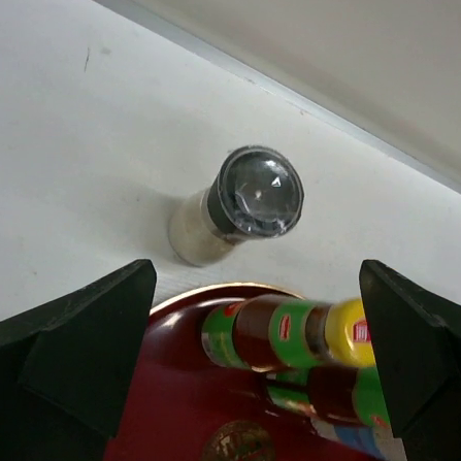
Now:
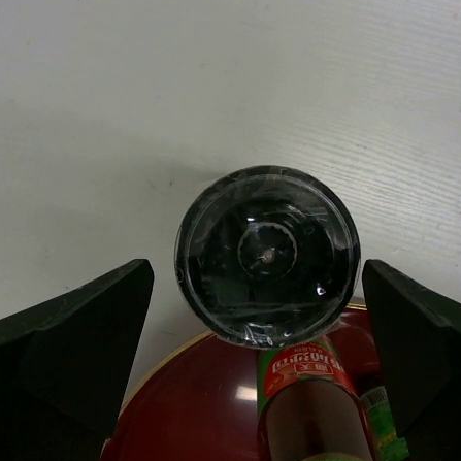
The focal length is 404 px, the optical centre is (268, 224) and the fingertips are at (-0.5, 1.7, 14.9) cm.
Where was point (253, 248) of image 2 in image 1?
[249, 190]
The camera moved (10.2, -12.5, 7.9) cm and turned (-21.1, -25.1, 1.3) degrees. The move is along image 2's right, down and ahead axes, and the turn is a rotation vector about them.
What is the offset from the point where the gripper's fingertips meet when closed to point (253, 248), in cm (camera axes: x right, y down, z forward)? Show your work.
In image 1: (249, 190)
Lens distortion: small
With the camera's turn undone = (249, 190) rotated by (21.1, 25.1, -1.3) degrees = (443, 13)
Parallax in y = 13 − 248 = -235 px
Pixels from centre = 13 − 224 = -211 px
Depth = (focal length × move down − pixels from centre × move ahead) / parallax = (404 × (-12.5) − (-211) × 7.9) / (-235) = (-5050 − (-1666.9)) / (-235) = -3383.1 / (-235) = 14.4 cm
Right of the camera = (x − centre x) × depth / focal length = (253 − 268) × 14.4 / 404 = -0.5 cm
Down from the camera = (y − centre y) × depth / focal length = (248 − 224) × 14.4 / 404 = 0.9 cm
From the fingertips = (right, down, depth) − fingertips = (-0.5, 0.9, 14.4) − (-0.5, 1.7, 14.9) = (0.0, -0.8, -0.5) cm
Between the fingers? yes
